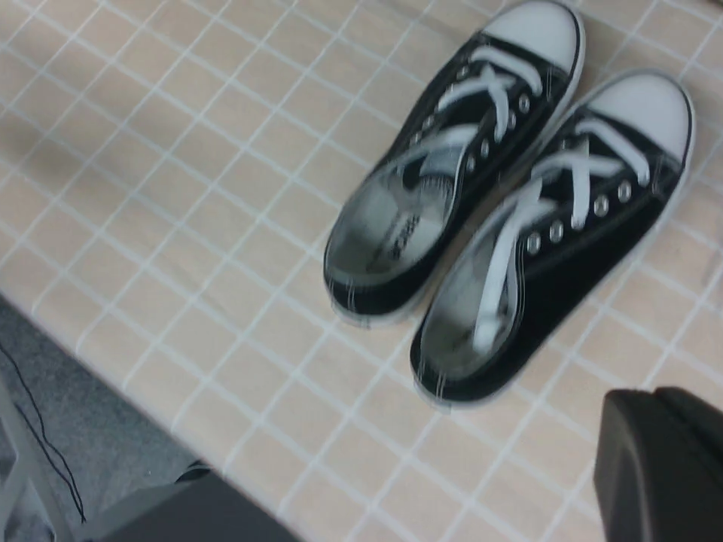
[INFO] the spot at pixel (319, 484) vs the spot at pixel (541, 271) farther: spot at pixel (319, 484)
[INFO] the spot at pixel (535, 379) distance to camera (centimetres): 45.4
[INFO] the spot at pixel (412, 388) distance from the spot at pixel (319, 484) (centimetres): 8.9
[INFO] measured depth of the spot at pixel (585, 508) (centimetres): 42.8
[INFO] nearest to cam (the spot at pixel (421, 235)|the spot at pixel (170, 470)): spot at pixel (421, 235)
